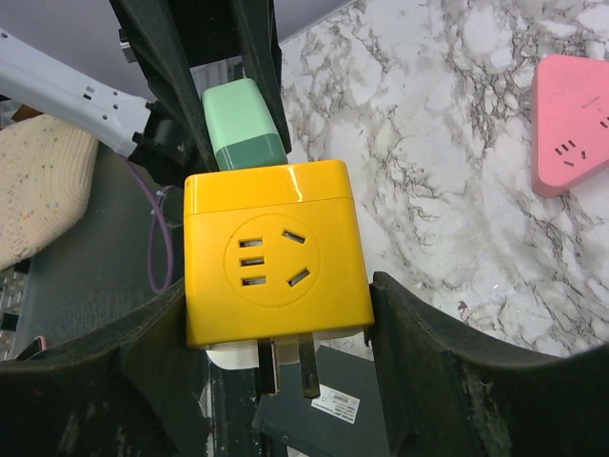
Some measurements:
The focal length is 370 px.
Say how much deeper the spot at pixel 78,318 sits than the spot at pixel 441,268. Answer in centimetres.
23.1 cm
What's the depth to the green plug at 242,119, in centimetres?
14.8 cm
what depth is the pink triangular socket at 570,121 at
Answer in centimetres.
33.8 cm
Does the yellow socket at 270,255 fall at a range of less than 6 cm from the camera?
no
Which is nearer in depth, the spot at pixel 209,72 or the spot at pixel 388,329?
the spot at pixel 388,329
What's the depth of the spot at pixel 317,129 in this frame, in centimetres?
53.1 cm
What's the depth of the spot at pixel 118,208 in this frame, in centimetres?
67.6 cm
